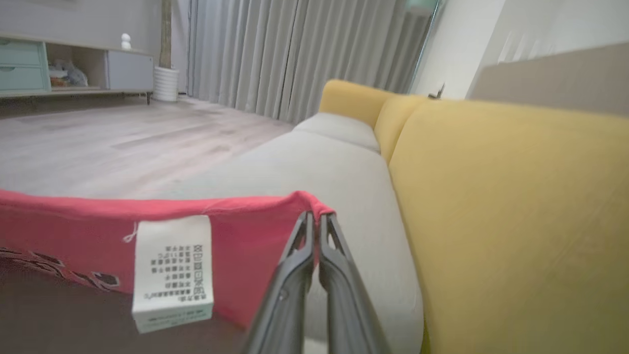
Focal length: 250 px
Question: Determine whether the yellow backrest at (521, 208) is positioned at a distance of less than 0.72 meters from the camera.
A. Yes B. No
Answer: A

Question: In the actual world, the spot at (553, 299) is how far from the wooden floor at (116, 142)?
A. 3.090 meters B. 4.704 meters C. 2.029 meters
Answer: C

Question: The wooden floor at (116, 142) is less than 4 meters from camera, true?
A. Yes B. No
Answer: A

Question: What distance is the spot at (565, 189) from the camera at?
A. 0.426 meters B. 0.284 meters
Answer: B

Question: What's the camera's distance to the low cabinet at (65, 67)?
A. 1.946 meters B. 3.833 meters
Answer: A

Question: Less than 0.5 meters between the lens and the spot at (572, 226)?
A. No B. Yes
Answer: B

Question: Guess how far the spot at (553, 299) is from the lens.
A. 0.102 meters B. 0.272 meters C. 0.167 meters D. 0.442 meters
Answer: B

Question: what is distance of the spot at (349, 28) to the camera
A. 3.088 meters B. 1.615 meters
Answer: A

